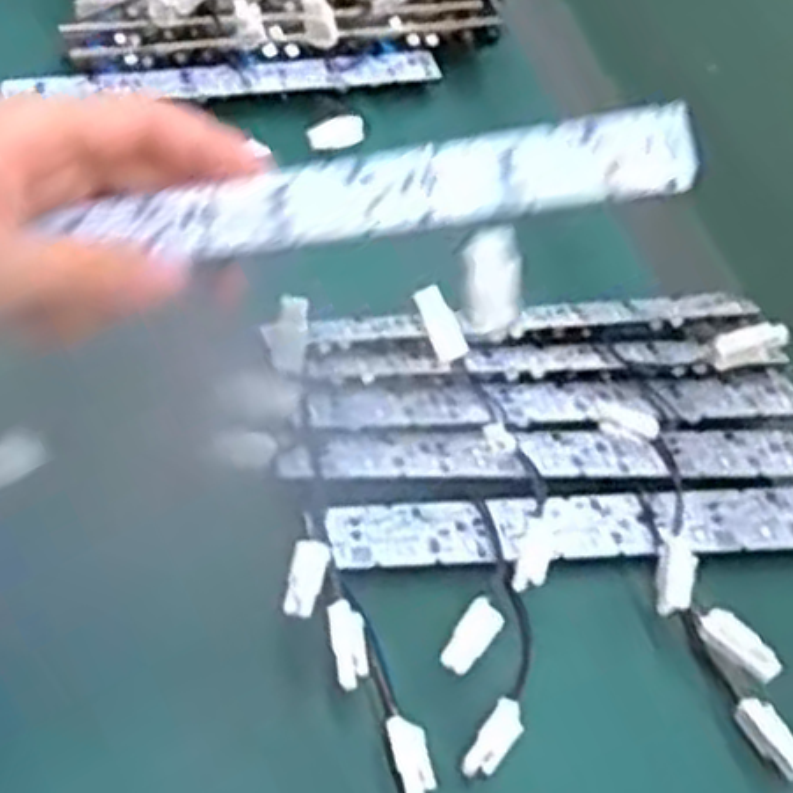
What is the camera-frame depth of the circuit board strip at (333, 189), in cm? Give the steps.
Opposite edges: (45, 233), (692, 125)
True span parallel to the image plane ≈ 18.4 cm
Apparent span = √((692 − 45)² + (233 − 125)²) = 656 px
Focal length ≈ 1230 px
Depth = focal length × true span ÷ apparent span = 1230 × 18.4 ÷ 656 = 34.5 cm
